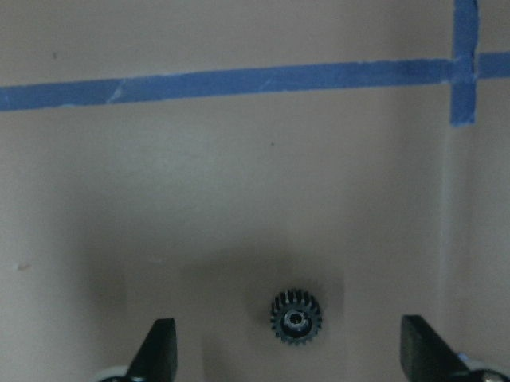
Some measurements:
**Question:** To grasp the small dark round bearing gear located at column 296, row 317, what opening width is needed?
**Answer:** 0.8 inches.

